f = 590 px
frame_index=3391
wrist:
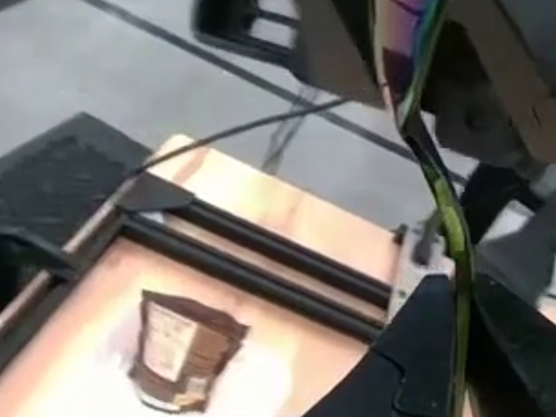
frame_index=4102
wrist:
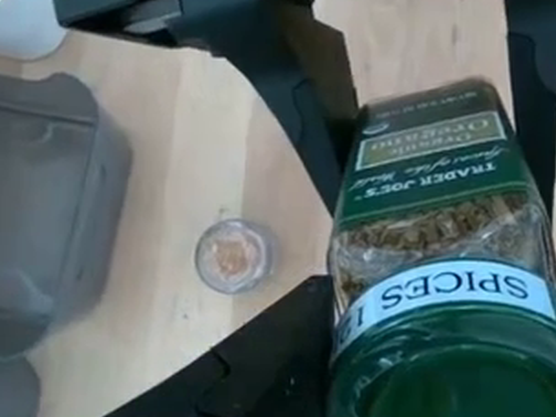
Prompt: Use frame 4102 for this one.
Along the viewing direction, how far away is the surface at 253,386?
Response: around 6.8 cm

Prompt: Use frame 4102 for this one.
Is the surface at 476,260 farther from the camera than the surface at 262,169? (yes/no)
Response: no

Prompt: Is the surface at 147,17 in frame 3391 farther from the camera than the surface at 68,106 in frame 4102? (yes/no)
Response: yes

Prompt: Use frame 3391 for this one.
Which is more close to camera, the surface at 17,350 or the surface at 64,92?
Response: the surface at 17,350

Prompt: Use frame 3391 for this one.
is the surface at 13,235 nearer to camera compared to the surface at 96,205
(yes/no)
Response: yes

